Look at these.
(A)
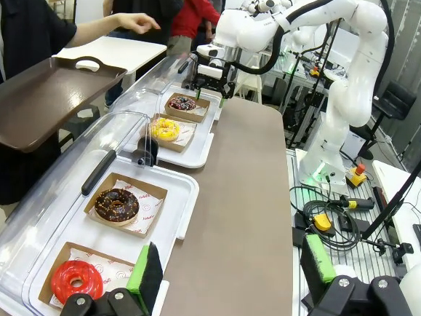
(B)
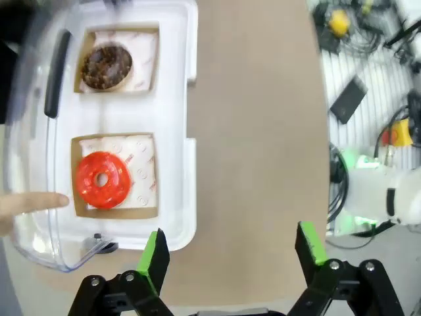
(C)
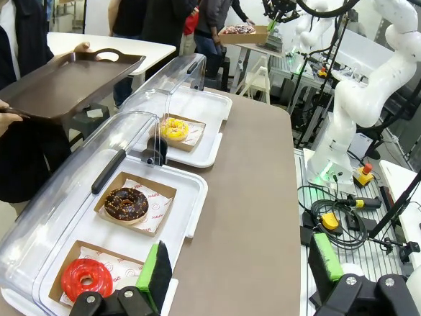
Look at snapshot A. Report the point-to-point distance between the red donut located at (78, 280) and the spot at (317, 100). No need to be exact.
Close to 2662 millimetres.

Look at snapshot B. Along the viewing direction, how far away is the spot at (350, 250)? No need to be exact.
Depth: 588 millimetres.

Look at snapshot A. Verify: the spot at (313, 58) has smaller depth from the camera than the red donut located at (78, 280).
No.

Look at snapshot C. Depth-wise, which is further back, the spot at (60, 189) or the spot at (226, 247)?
Looks like the spot at (226, 247).

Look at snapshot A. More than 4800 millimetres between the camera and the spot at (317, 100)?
No.

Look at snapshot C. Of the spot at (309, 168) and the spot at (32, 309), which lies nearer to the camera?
The spot at (32, 309), by the look of it.

